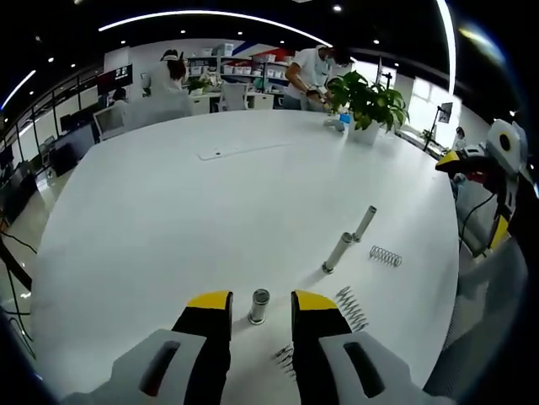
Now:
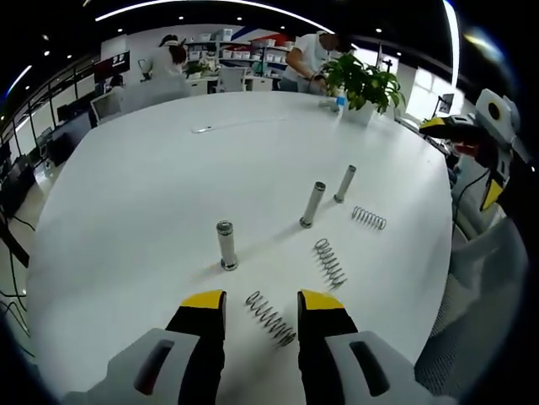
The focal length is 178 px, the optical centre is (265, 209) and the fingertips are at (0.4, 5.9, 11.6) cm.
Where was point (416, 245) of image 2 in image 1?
[428, 276]
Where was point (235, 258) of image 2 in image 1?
[262, 314]
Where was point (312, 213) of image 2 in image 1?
[336, 261]
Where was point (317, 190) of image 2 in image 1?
[343, 241]
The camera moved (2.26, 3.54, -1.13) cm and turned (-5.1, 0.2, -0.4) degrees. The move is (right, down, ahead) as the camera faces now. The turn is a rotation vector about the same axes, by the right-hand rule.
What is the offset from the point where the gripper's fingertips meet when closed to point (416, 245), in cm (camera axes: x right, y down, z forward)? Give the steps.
In image 1: (428, 276)
Lens distortion: too large to triangulate
Estimated depth ≈ 19.6 cm
Right of the camera ≈ 23.3 cm
Down from the camera ≈ 5.5 cm
From the fingertips = (right, down, depth) - fingertips = (23.3, 5.5, 19.6) - (0.4, 5.9, 11.6) = (22.9, -0.4, 8.0) cm
Is that point where the fingertips would close? no
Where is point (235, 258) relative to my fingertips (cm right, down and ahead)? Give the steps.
In image 1: (262, 314)
Lens distortion: too large to triangulate
Estimated depth ≈ 15.3 cm
Right of the camera ≈ -2.7 cm
Down from the camera ≈ 4.4 cm
From the fingertips = (right, down, depth) - fingertips = (-2.7, 4.4, 15.3) - (0.4, 5.9, 11.6) = (-3.1, -1.5, 3.7) cm
Is that point where the fingertips would close? no
